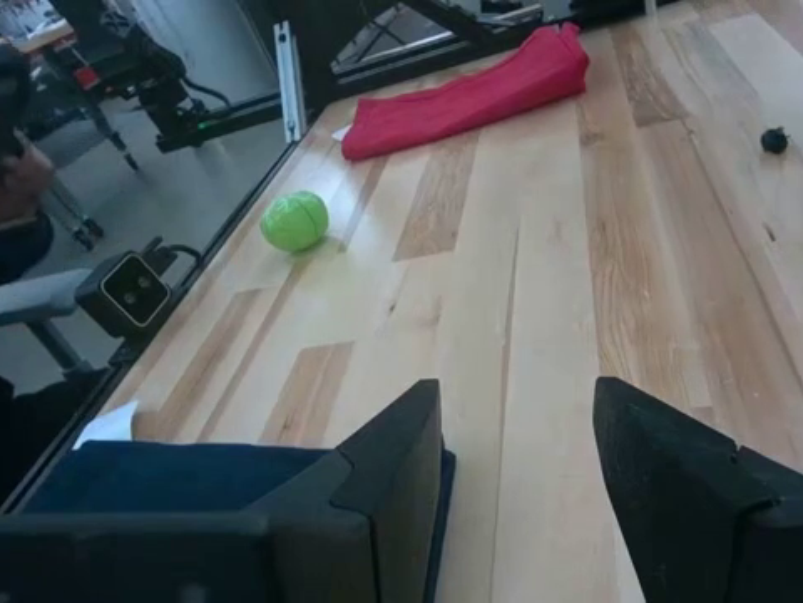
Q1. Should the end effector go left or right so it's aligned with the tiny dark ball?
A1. right

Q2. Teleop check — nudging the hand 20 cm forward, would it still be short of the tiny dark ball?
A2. Yes

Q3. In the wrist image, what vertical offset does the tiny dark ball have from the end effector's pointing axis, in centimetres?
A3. 3.4 up

